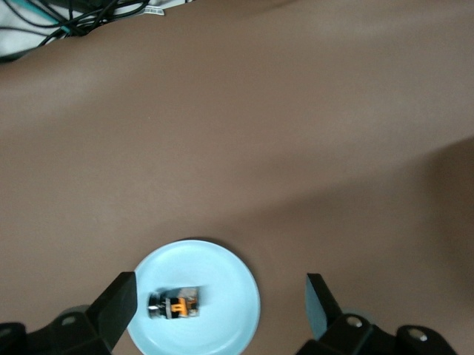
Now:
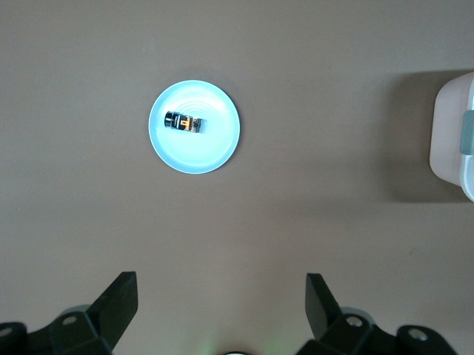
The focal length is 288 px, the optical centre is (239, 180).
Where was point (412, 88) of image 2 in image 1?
[454, 168]
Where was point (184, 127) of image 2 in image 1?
[178, 313]
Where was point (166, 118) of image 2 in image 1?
[149, 306]
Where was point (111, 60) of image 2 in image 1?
[54, 243]
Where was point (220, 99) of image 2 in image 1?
[218, 255]
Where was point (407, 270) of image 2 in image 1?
out of view
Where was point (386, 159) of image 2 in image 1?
[458, 264]
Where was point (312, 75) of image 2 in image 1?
[328, 188]
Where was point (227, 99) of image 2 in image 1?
[229, 253]
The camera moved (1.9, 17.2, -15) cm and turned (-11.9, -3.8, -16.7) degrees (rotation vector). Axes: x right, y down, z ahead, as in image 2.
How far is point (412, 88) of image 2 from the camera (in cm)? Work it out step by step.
Match in image 1: (454, 168)
Lens distortion: small
Without the rotation = (454, 168) rotated by (11.9, 3.8, 16.7) degrees = (490, 176)
Shift in y = 176 − 88 = 88 px
Pixels from centre = 176 − 180 = -4 px
Depth = (focal length × move down − pixels from centre × move ahead) ÷ shift = (288 × 17.2 − (-4) × (-15)) ÷ 88 = (4953.6 − 60) ÷ 88 = 4893.6 ÷ 88 = 55.6 cm
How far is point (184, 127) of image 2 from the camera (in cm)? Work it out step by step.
Match in image 1: (178, 313)
Lens distortion: small
Without the rotation = (178, 313) rotated by (11.9, 3.8, 16.7) degrees = (176, 227)
Shift in y = 227 − 127 = 100 px
Pixels from centre = 227 − 180 = 47 px
Depth = (focal length × move down − pixels from centre × move ahead) ÷ shift = (288 × 17.2 − 47 × (-15)) ÷ 100 = (4953.6 − (-705)) ÷ 100 = 5658.6 ÷ 100 = 56.6 cm
